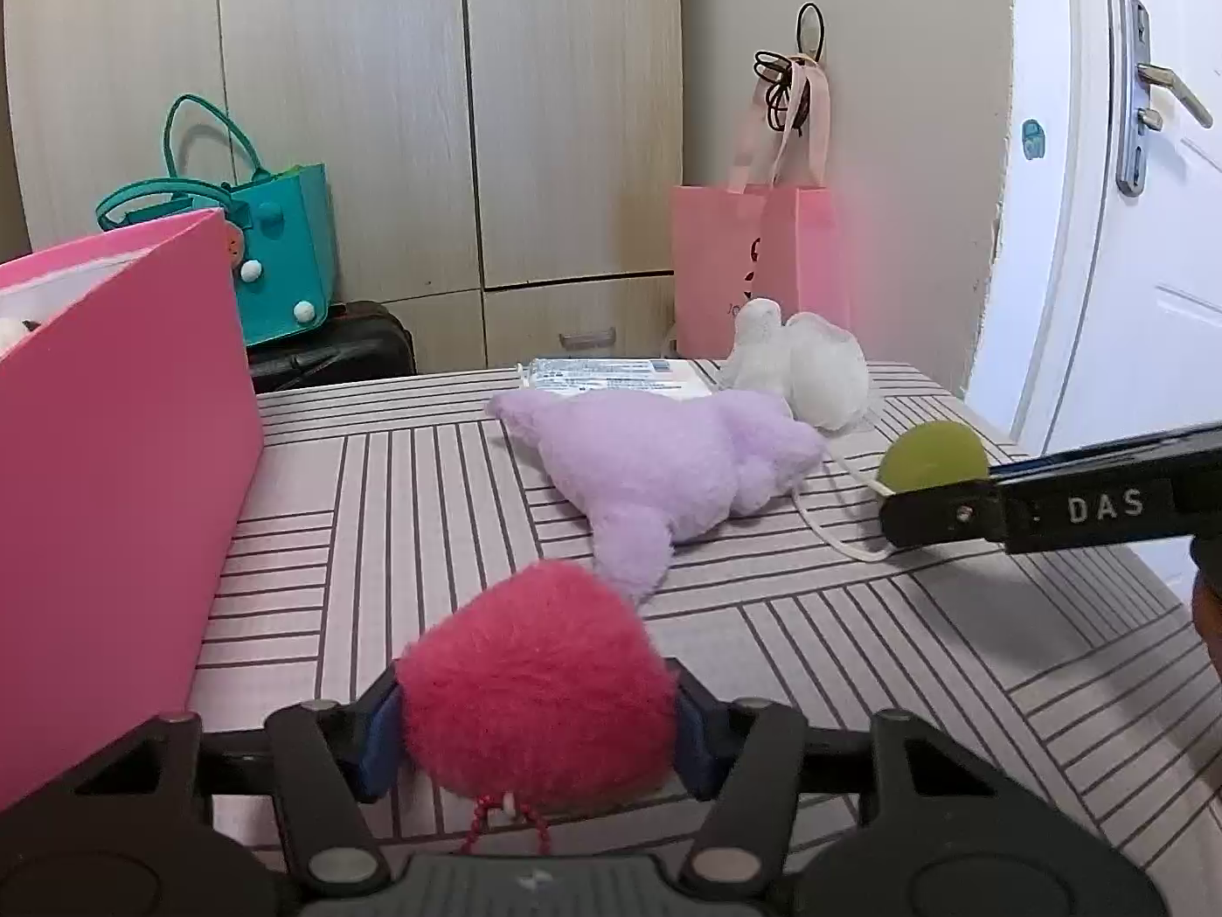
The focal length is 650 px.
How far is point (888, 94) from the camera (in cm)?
47.6
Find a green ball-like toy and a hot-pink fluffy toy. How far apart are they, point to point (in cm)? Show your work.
Green ball-like toy: pixel (933, 455), depth ≈ 20.4 cm
Hot-pink fluffy toy: pixel (539, 696), depth ≈ 12.8 cm
Difference across the image ≈ 15.7 cm
Depth difference = 20.4 − 12.8 = 7.6 cm
Straight-line distance = √(difference across the image² + depth difference²) = √(15.7² + 7.6²) = 17.4 cm
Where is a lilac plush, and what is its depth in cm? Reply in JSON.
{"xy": [656, 471], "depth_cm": 20.0}
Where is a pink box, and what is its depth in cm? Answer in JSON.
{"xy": [24, 558], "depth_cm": 9.0}
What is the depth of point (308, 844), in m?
0.062
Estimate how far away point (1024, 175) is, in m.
0.369
